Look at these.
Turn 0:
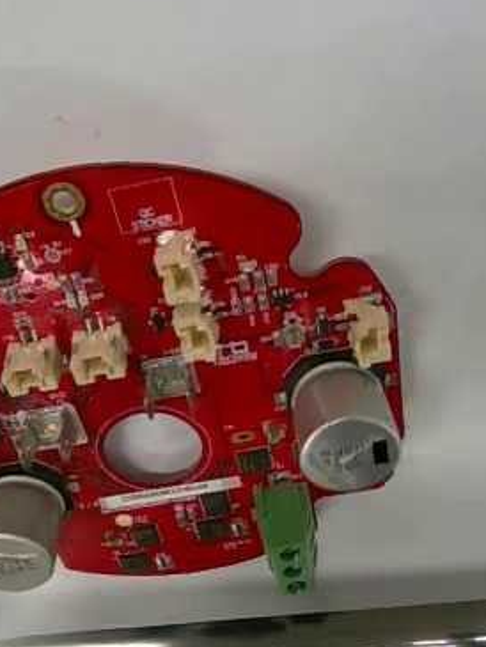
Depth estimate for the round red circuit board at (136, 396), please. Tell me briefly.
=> It's about 0.121 metres away.
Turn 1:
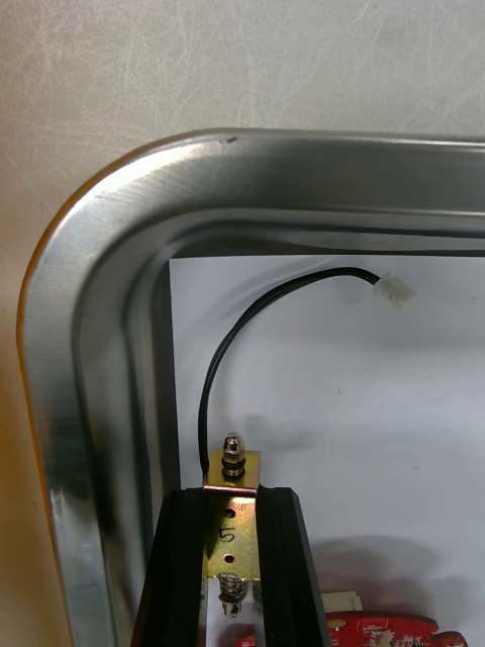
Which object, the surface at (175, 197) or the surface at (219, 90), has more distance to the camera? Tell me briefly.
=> It's the surface at (219, 90).
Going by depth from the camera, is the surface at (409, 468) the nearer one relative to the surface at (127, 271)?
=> no
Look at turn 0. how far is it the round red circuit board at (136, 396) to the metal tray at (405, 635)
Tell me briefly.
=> It's about 0.084 metres.
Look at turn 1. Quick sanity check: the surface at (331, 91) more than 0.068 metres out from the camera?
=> yes
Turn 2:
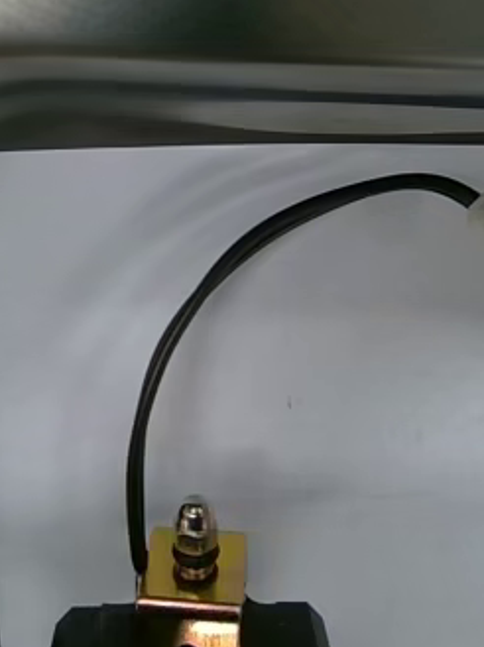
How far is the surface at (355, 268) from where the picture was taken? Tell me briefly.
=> About 0.107 metres from the camera.
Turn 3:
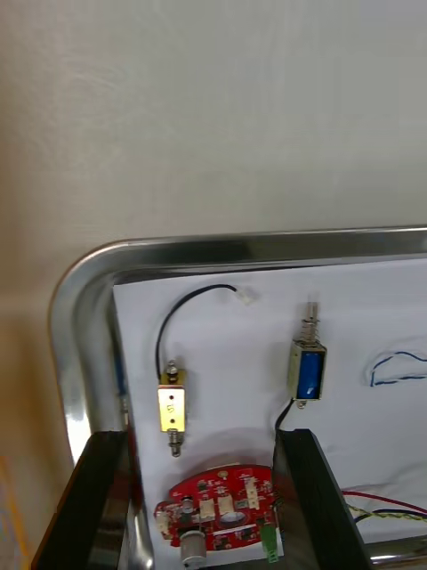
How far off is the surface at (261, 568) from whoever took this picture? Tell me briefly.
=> Somewhere near 0.237 metres.
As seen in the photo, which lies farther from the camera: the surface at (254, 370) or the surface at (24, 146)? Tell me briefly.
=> The surface at (254, 370).
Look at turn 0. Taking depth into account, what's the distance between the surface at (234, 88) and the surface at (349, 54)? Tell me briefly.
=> Around 0.018 metres, point to point.
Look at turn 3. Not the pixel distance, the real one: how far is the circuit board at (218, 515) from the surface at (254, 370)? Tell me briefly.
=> Around 0.098 metres, point to point.
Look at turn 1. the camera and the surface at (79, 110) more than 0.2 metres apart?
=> no
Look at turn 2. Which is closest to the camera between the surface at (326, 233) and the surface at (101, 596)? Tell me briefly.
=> Pretty sure it's the surface at (326, 233).
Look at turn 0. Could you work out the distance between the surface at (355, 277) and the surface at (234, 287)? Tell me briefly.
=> Straight line: 0.019 metres.
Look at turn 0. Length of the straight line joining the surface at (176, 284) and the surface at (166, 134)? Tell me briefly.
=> They're about 0.026 metres apart.
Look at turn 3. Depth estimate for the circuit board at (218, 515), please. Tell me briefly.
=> The camera is 0.213 metres from the circuit board at (218, 515).
